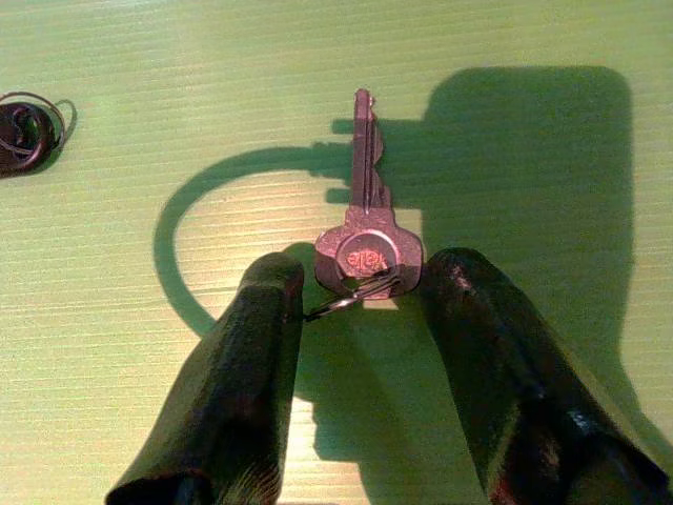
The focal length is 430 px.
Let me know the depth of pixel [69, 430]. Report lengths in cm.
12.0
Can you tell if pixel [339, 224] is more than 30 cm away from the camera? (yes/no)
No.
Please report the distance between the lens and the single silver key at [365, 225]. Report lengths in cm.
10.8
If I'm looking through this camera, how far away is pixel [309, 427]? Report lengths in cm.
10.7
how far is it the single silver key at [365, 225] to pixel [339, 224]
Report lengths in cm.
0.8
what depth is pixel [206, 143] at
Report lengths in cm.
12.0
